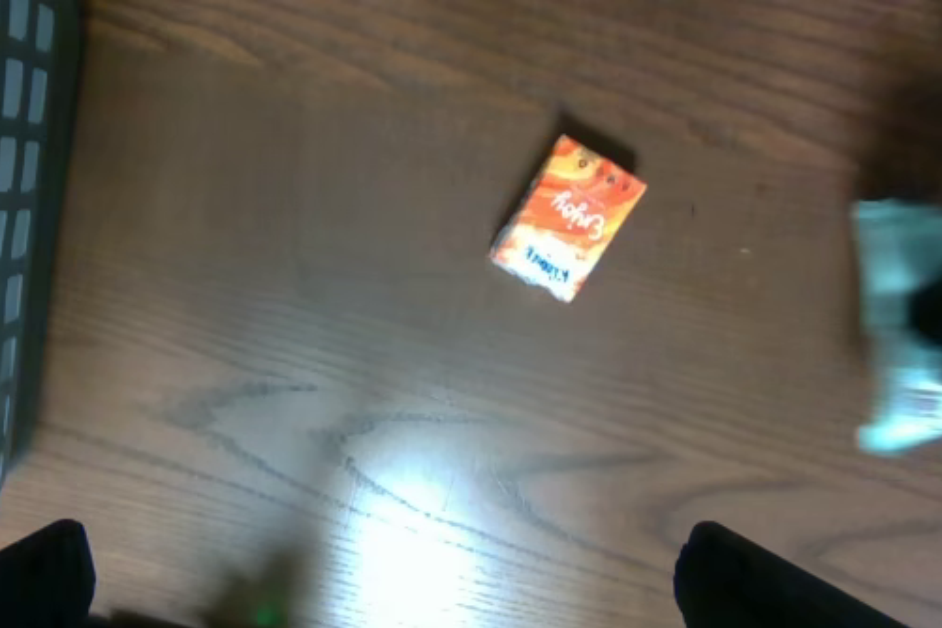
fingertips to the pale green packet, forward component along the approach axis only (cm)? 21.0 cm
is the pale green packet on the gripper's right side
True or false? true
